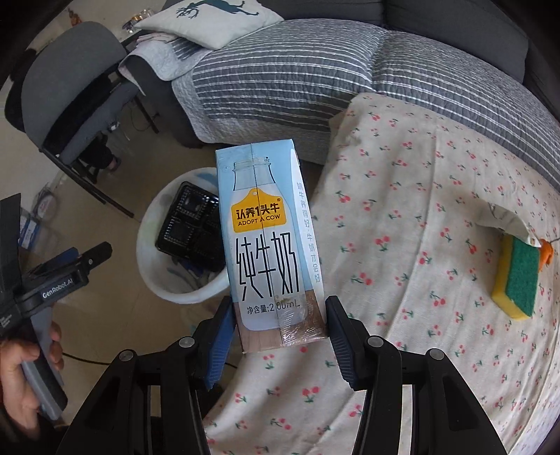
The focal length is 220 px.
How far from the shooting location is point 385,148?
0.761 ft

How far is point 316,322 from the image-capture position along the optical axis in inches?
3.97

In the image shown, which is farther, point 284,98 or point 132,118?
point 132,118

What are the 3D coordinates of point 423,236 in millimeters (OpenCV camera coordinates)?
(140, -10, 180)

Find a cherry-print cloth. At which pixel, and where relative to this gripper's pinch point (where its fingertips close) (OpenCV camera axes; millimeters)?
(419, 196), offset (149, -91, 66)

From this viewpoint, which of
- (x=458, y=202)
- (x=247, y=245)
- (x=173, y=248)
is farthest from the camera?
(x=173, y=248)

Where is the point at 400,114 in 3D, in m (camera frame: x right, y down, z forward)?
(0.177, -0.196, 0.240)

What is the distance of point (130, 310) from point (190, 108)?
0.692 meters

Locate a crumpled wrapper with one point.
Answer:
(507,219)

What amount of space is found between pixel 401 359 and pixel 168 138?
4.063ft

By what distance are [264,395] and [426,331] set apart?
6.17 inches

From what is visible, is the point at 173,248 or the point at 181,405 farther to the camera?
the point at 173,248

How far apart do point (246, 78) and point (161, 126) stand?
3.244 ft

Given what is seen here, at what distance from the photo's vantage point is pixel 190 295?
0.225 meters

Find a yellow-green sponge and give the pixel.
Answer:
(517, 280)

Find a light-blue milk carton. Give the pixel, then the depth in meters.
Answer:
[269,238], 0.108 meters

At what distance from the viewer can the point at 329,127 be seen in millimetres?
361

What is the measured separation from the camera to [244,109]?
17.80 inches

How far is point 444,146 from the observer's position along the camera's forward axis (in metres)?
0.209

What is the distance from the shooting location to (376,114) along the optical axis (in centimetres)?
24.7

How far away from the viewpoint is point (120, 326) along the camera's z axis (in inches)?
22.75
